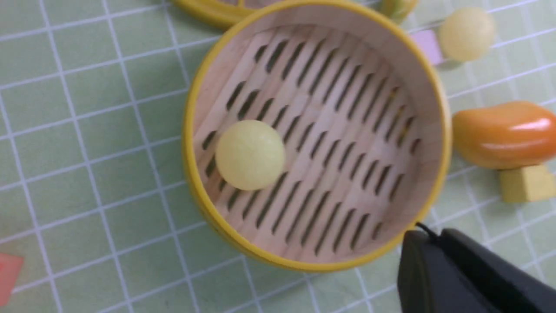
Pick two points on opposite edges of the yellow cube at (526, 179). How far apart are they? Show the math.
Actual size ≈ 3.4 cm
Endpoints: (525, 167), (530, 201)
Apparent size = sqrt((530 - 525)^2 + (201 - 167)^2) = 34 px
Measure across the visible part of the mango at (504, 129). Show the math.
Actual size ≈ 6.4 cm
Endpoints: (502, 104), (508, 168)
Apparent size = sqrt((508 - 502)^2 + (168 - 104)^2) = 64 px
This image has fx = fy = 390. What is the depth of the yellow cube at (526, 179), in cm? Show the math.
Depth = focal length * actual size / apparent size = 390 * 3.4 / 34 = 39.0 cm
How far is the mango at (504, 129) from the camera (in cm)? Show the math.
Depth = focal length * actual size / apparent size = 390 * 6.4 / 64 = 39.0 cm
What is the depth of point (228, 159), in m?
0.294
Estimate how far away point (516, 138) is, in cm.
37.2
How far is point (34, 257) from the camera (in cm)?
30.0
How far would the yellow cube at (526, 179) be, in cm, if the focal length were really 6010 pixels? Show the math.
Depth = focal length * actual size / apparent size = 6010 * 3.4 / 34 = 601.0 cm
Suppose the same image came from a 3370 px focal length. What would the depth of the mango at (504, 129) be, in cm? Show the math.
Depth = focal length * actual size / apparent size = 3370 * 6.4 / 64 = 337.0 cm
